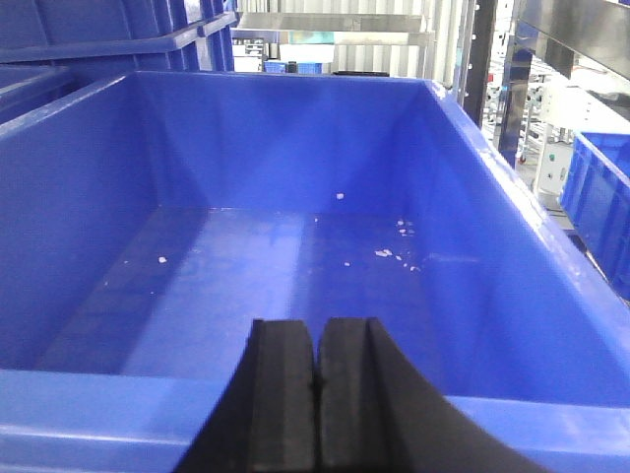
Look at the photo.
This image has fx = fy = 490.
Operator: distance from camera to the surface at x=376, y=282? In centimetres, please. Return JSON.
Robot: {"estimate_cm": 48.6}
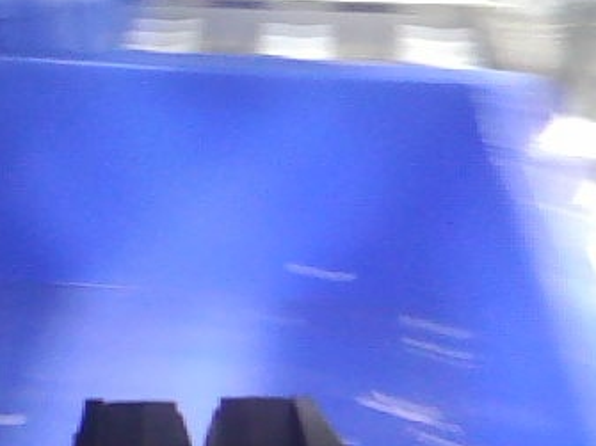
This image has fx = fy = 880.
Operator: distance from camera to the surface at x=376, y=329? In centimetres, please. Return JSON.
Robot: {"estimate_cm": 57.2}
